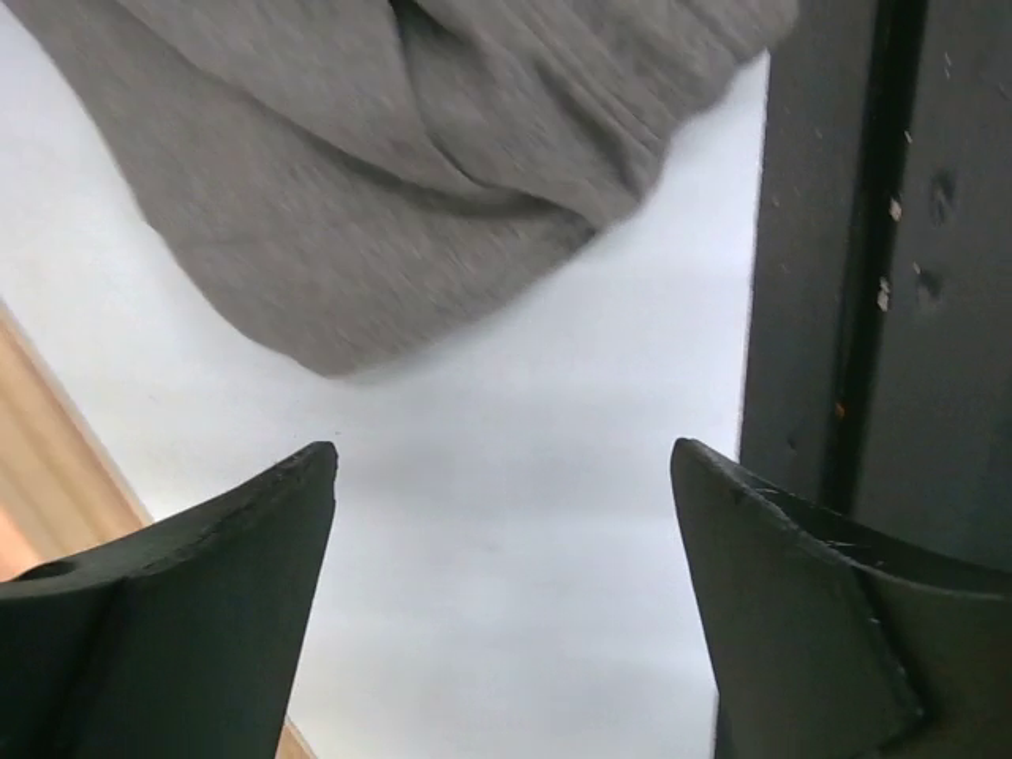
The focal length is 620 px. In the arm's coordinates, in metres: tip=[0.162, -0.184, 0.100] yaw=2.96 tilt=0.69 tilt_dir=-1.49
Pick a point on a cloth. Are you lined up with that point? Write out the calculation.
Cloth: pixel (411, 158)
Where the gripper would land, going straight down: (557, 378)
Error right in the image ≈ -0.035 m
Error up in the image ≈ 0.075 m
Image right, in the arm's axes = (cos(yaw), sin(yaw)) = (cos(2.96), sin(2.96)) = (-0.984, 0.181)
Image up, in the arm's axes = (-sin(yaw), cos(yaw)) = (-0.181, -0.984)
Move = error right * image right + error up * image up = -0.035 * (-0.984, 0.181) + 0.075 * (-0.181, -0.984) = (0.021, -0.080) m
Goal = tip + move = (0.162, -0.184) + (0.021, -0.080) = (0.183, -0.264) m
Distance to move = sqrt(0.021^2 + (-0.080)^2) = 0.083 m
Lined up (within 0.02 m)? 0.083 >= 0.02, so no
